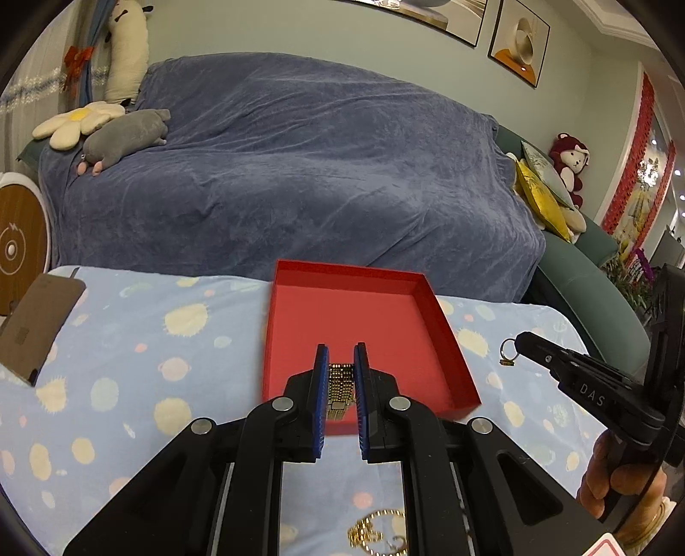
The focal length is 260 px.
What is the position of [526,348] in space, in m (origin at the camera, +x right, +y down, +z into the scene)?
(0.145, 0.048, 0.171)

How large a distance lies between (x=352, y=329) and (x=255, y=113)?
3.377 feet

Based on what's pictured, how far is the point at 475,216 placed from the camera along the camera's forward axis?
0.918 metres

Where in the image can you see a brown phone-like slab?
(34, 325)

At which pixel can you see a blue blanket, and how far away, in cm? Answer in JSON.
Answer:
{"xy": [278, 171], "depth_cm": 78.3}

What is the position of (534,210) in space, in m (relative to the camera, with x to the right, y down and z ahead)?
(1.000, -0.406, 1.087)

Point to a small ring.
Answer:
(508,353)

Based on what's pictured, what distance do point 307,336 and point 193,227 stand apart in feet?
2.012

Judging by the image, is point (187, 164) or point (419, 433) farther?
point (187, 164)

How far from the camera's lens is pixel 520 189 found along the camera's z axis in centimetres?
120.6

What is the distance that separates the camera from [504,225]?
3.151 feet

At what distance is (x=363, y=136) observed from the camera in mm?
1017

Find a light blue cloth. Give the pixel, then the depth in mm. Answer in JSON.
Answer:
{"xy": [129, 364], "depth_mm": 237}

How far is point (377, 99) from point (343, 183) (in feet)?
2.025

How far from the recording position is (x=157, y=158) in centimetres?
71.4

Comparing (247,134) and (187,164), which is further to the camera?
(247,134)

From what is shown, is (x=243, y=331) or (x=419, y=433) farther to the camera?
(x=243, y=331)

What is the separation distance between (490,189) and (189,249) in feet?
4.377

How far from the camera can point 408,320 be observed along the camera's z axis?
1.345ft

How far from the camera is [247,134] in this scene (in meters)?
0.924

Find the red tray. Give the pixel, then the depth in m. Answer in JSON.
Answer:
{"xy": [364, 325], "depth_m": 0.384}

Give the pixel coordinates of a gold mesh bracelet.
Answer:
(341, 391)

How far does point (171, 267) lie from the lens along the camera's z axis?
30.27 inches
